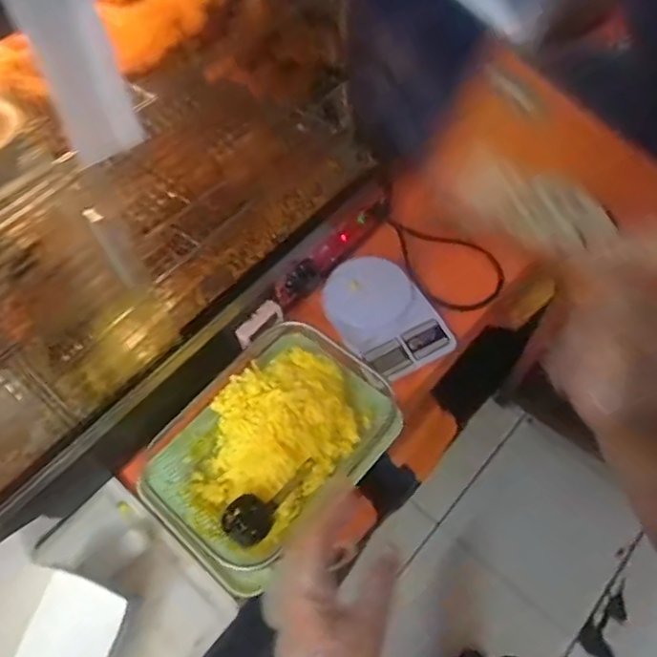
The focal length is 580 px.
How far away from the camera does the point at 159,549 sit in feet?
2.286

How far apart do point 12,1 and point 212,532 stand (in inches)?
22.36

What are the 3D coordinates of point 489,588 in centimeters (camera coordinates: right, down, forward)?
(40.2, 65.1, 145.7)

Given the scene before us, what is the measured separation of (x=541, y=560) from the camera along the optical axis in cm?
143.5

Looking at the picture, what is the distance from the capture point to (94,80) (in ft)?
1.318

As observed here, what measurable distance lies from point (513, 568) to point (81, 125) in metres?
1.430

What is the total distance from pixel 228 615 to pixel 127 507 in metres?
0.179

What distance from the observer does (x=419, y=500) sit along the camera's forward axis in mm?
1550

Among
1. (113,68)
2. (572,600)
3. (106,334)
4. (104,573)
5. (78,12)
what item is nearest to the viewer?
(78,12)

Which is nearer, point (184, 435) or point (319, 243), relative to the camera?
point (184, 435)

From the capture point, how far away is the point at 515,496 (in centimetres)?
146.0

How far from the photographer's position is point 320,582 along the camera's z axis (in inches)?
16.18

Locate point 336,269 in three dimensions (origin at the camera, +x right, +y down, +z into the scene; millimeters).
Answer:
(12, -84, 833)

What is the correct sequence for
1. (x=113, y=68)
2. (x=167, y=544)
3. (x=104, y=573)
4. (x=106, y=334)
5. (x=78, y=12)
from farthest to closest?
1. (x=106, y=334)
2. (x=167, y=544)
3. (x=104, y=573)
4. (x=113, y=68)
5. (x=78, y=12)

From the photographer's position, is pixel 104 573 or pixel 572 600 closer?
pixel 104 573

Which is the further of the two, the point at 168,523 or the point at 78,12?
the point at 168,523

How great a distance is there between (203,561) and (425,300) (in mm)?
454

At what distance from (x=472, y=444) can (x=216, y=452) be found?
0.906 meters

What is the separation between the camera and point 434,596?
146.5 centimetres

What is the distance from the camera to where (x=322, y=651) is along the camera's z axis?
38.0cm

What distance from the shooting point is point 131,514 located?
712mm

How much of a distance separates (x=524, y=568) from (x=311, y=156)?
3.809ft

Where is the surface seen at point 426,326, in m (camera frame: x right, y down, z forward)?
(0.138, -0.003, 0.819)
